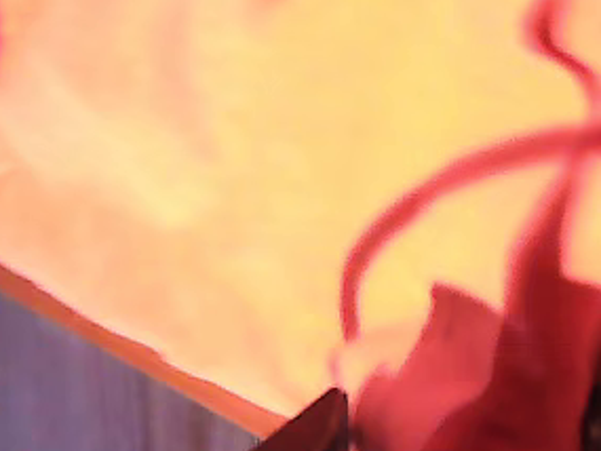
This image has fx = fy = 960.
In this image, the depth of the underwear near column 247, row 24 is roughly 16.7 cm.
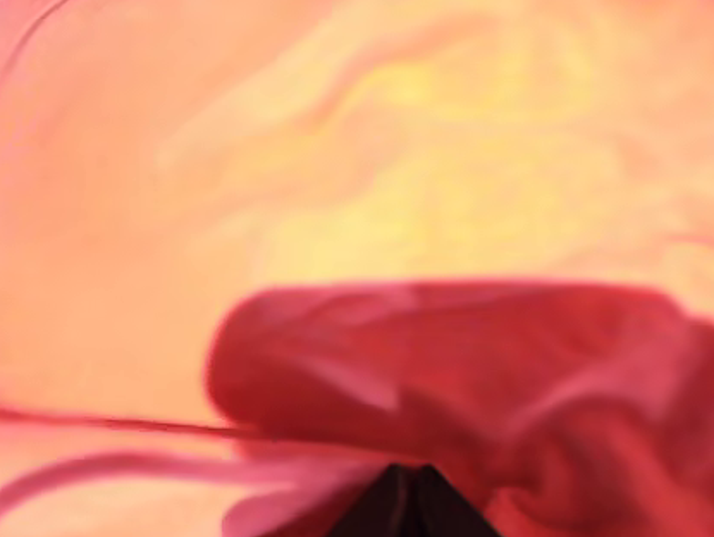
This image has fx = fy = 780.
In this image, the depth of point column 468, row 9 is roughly 15.5 cm.
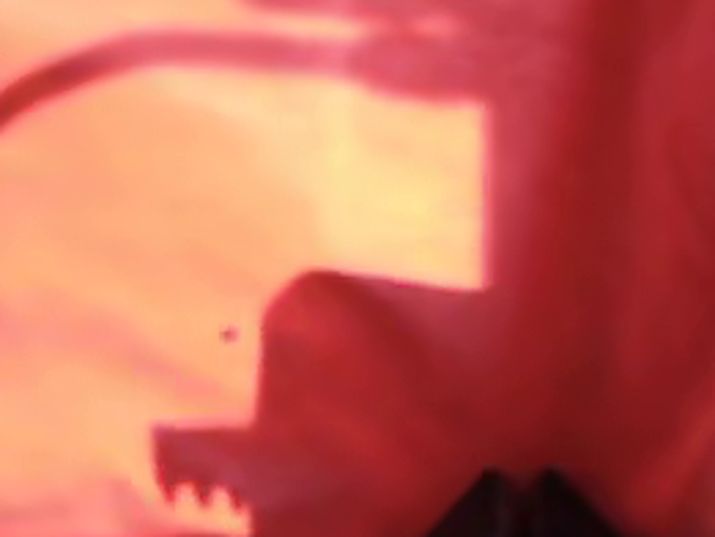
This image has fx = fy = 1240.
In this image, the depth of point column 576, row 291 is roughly 12.9 cm.
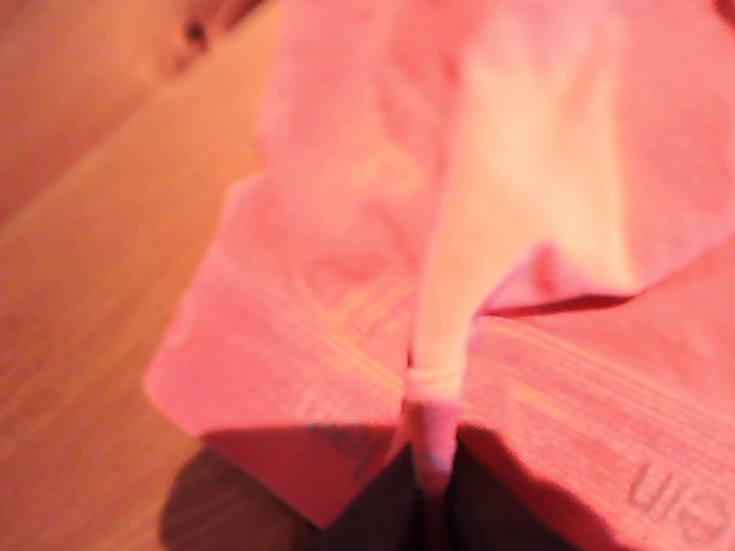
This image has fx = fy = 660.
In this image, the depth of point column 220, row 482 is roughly 16.4 cm.
